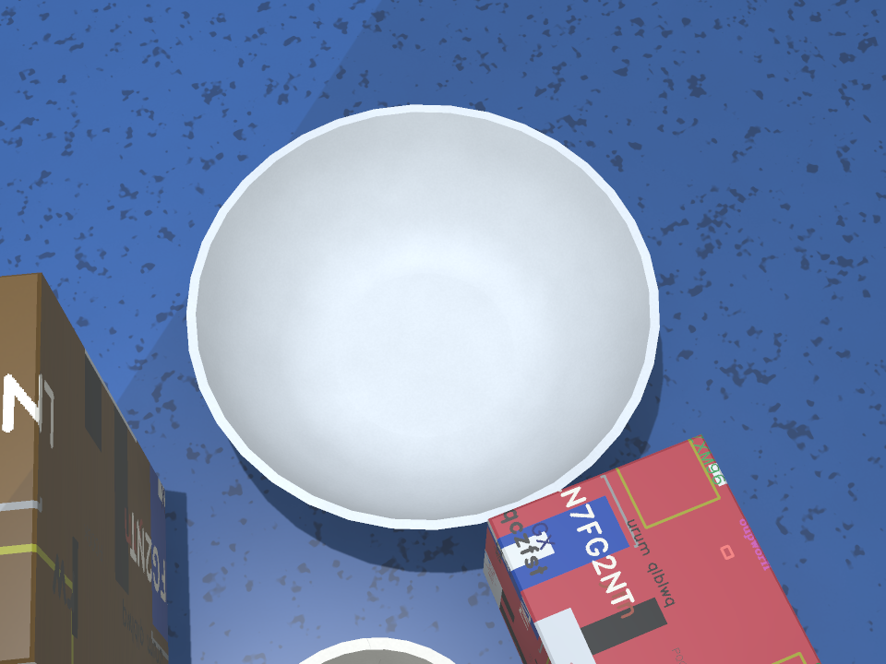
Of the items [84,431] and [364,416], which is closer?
[84,431]

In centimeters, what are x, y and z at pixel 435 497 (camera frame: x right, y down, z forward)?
(-0.2, 5.3, 44.5)

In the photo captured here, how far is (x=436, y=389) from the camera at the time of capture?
1.561ft

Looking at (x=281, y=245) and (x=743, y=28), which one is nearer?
(x=281, y=245)

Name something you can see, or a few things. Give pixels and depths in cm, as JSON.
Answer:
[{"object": "bowl", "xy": [423, 316], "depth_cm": 48.7}]

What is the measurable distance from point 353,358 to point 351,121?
3.19 inches

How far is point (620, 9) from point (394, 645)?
296 mm

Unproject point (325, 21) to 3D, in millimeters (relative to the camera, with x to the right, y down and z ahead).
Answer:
(-46, -122, 546)

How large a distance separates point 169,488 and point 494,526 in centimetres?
12.5

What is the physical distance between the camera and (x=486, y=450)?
464mm

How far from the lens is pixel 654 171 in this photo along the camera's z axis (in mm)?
517

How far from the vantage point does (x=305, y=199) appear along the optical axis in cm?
48.2

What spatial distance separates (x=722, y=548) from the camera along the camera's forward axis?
396 mm

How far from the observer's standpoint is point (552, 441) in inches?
17.86

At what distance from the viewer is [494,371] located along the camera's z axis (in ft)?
1.570

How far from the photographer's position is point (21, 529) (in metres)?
0.295

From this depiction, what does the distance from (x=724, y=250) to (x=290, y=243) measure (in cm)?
15.6

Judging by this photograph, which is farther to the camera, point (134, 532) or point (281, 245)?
point (281, 245)
